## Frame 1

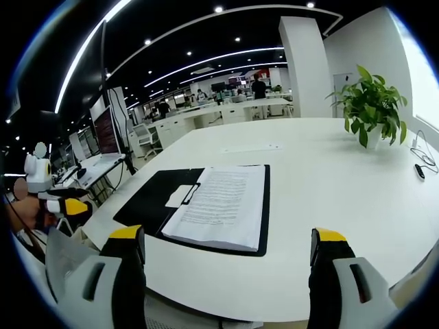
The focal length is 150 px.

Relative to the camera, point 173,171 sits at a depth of 59.3 cm.
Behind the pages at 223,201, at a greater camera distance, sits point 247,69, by 505.5 cm.
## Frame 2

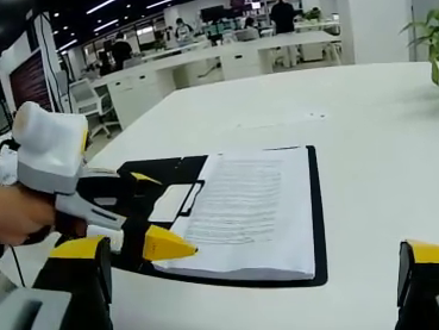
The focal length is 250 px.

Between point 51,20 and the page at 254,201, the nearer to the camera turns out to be the page at 254,201.
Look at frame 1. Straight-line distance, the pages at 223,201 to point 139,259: 29.1 cm.
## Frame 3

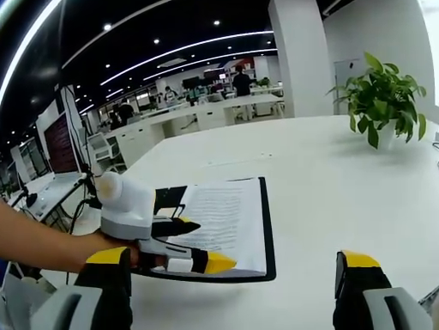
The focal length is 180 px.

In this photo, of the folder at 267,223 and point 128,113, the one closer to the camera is the folder at 267,223.
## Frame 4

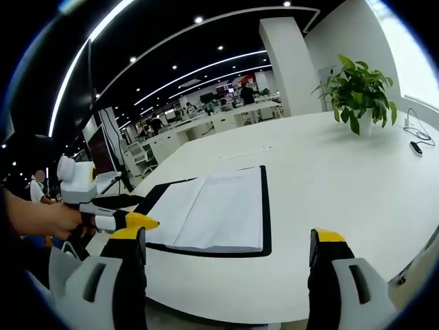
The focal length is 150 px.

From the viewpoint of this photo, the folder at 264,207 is 30.8 cm away.
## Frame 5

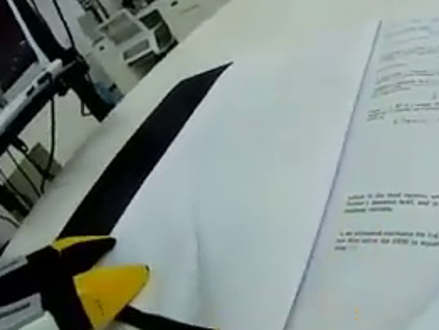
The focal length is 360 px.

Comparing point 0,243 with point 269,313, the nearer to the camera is point 269,313.
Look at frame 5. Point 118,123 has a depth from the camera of 51.9 cm.
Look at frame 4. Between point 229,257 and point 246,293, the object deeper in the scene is point 229,257.
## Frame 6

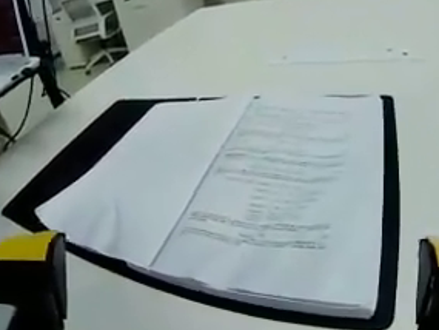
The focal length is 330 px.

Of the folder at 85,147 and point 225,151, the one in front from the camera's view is point 225,151.
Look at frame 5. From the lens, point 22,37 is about 44.1 cm away.
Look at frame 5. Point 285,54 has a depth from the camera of 34.5 cm.
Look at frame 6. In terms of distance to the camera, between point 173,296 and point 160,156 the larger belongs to point 160,156.
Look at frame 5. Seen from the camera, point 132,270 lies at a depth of 19.7 cm.
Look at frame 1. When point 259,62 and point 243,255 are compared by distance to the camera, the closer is point 243,255.
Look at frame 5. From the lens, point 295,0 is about 53.5 cm away.
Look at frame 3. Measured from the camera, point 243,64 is 589.5 cm away.
